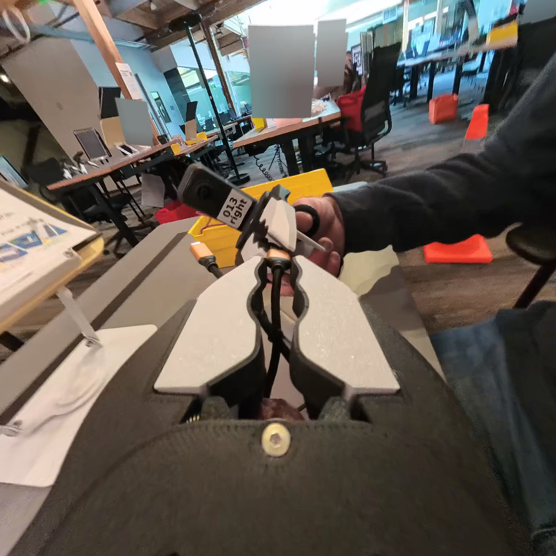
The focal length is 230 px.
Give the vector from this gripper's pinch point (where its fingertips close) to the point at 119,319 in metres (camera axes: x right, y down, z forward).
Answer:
(-0.324, 0.095, 0.334)

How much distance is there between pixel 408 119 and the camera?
4.144 meters

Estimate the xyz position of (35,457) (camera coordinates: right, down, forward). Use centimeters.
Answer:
(-29.8, 22.0, 28.6)

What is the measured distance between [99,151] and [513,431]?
3900 mm

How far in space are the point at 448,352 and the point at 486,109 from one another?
1.196 metres

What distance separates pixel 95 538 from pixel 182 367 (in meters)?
0.034

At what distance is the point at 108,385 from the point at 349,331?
73 mm

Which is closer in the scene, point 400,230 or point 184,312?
point 184,312

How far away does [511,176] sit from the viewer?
11.32 inches

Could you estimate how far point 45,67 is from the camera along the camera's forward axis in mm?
4986

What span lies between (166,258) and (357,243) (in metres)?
0.529

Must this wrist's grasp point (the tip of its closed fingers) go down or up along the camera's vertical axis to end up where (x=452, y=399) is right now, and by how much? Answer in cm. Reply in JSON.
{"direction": "down", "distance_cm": 4.2}

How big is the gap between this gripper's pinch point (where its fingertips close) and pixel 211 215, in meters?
0.158

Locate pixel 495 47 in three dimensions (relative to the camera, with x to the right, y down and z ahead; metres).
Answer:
(2.247, -2.382, 2.406)

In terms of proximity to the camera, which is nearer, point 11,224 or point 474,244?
point 11,224

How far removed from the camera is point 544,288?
1.034 metres

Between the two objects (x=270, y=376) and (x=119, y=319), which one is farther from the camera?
(x=119, y=319)

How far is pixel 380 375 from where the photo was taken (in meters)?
0.066

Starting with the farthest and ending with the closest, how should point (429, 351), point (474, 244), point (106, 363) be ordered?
point (474, 244) → point (106, 363) → point (429, 351)

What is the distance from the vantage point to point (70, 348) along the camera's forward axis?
0.443m

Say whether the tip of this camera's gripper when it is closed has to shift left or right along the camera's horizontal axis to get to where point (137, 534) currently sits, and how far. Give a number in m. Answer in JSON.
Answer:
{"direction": "left", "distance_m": 0.023}

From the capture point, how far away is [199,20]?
8.936 feet

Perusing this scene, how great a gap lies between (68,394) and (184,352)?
412mm

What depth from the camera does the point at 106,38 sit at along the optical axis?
326.0 cm

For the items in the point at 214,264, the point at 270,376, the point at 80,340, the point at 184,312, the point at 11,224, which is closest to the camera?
the point at 184,312

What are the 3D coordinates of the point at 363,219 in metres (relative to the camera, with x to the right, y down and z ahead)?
(0.110, -0.075, 0.301)

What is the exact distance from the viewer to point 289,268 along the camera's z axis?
139 millimetres
